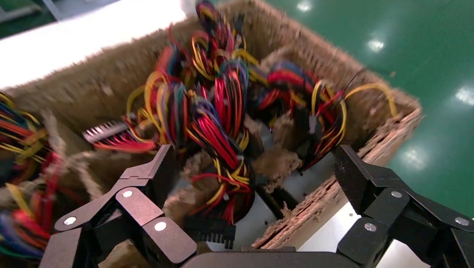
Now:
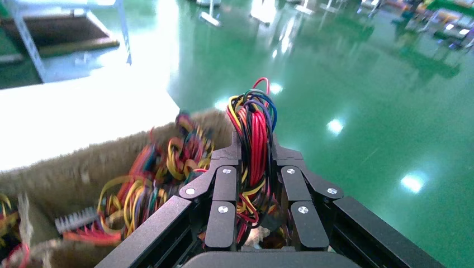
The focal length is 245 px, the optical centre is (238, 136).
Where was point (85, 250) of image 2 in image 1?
[121, 159]
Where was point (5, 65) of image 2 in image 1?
[25, 17]
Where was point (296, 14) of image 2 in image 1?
out of view
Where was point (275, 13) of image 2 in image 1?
out of view
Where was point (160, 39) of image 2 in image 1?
out of view
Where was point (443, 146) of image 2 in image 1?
out of view
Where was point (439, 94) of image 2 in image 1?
out of view
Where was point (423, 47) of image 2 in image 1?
out of view
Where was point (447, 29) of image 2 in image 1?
out of view
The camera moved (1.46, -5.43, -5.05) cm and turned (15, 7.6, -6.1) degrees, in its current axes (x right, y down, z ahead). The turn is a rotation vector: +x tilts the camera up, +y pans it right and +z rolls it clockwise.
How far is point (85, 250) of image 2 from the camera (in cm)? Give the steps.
Same point in image 1: (121, 159)
Lens distortion: small
With the camera's turn undone = (121, 159) rotated by (-15, -7.6, 6.1) degrees = (64, 215)
Parallax in y = 215 - 250 = -35 px
Pixels from centre = 215 - 136 = 79 px
Depth = (focal length * move down - pixels from centre * move ahead) / parallax = (245 * (-5.43) - 79 * (-5.05)) / (-35) = (-1330.35 - (-398.95)) / (-35) = -931.4 / (-35) = 26.6 cm
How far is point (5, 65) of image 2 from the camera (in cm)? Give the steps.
Same point in image 1: (25, 17)
Lens distortion: small
With the camera's turn undone = (25, 17) rotated by (-15, -7.6, 6.1) degrees = (-1, 56)
Parallax in y = 56 - 65 = -9 px, too small to triangulate
Estimated depth ≈ 178.6 cm
